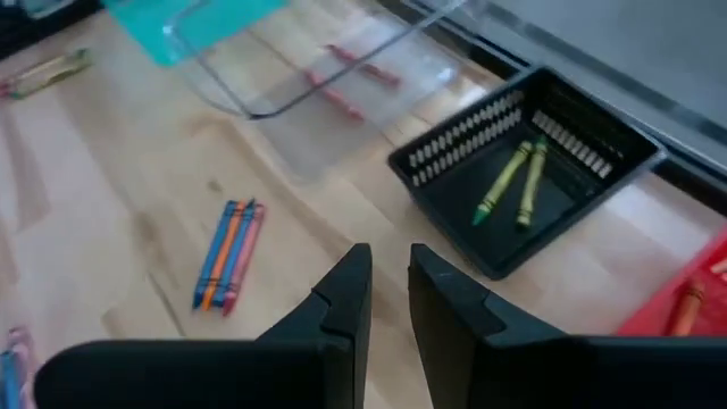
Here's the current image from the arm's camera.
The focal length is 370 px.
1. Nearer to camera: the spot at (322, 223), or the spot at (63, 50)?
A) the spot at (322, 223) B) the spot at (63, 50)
A
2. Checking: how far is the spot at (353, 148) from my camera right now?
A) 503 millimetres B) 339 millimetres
B
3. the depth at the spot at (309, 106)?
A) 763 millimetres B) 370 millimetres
B
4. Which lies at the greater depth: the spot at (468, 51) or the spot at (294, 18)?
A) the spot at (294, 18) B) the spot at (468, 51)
A
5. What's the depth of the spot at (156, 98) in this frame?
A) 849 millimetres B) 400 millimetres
B
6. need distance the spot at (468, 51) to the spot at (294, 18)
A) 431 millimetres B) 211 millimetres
B
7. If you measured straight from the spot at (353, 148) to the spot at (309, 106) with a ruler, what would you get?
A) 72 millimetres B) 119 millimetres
A
